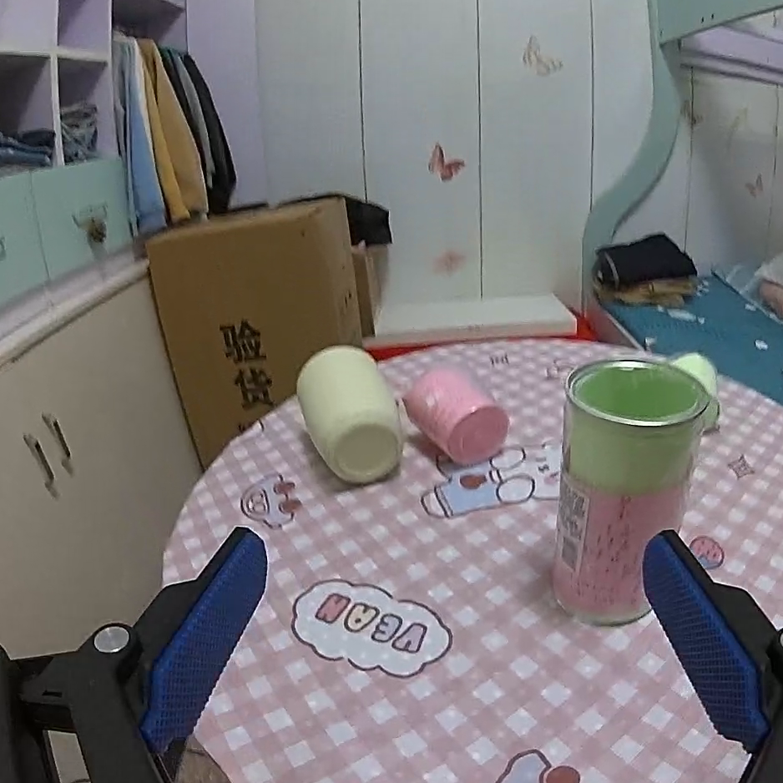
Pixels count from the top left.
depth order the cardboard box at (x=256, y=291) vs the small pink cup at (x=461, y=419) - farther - the cardboard box
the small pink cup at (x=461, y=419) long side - 0.086 m
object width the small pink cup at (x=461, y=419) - 0.055 m
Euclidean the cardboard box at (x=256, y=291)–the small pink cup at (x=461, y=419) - 0.851 m
